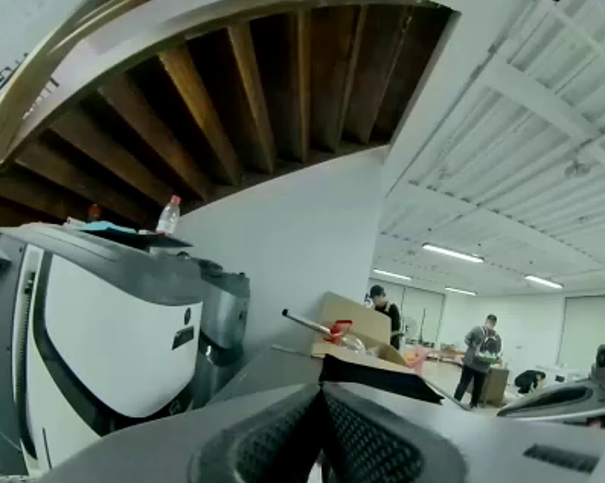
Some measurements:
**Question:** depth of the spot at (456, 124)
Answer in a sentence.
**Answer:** I'd estimate 1.47 m.

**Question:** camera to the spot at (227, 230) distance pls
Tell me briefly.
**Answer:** Close to 1.77 m.

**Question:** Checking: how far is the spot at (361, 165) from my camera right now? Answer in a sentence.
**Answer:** Its depth is about 1.92 m.

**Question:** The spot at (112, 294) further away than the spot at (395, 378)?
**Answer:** No

